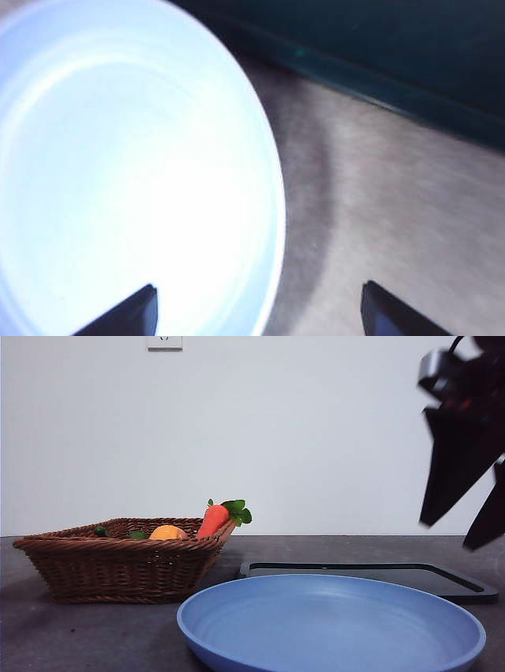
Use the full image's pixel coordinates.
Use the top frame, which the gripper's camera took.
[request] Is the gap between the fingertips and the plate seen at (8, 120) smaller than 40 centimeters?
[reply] Yes
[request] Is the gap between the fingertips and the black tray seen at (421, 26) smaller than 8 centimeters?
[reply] No
